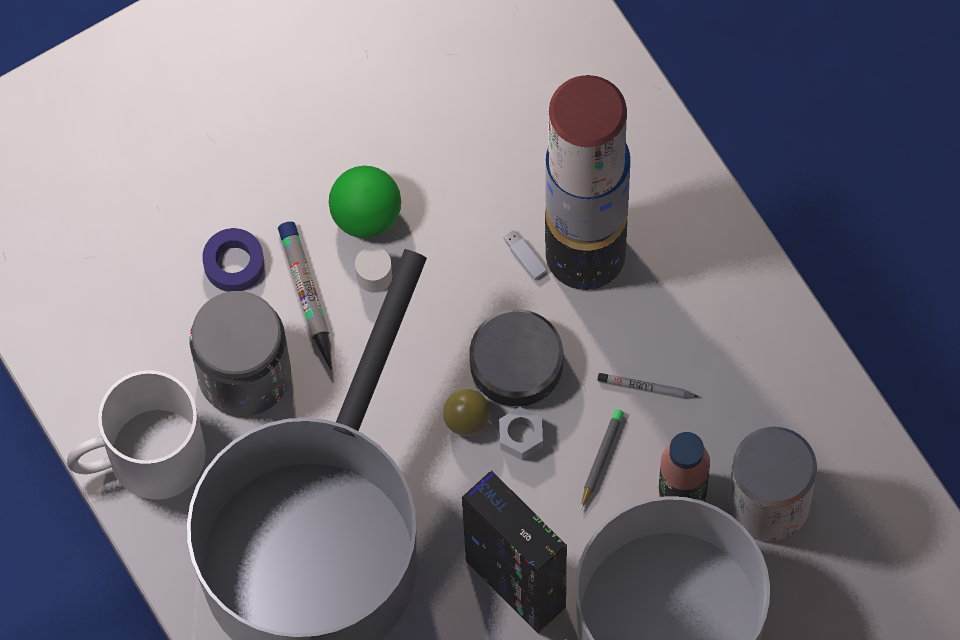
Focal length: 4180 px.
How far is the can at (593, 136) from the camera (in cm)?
352.0
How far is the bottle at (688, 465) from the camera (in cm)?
365.8
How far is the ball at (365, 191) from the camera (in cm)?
382.7
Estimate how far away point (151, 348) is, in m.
3.821
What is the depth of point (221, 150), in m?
3.887
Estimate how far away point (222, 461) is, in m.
3.677
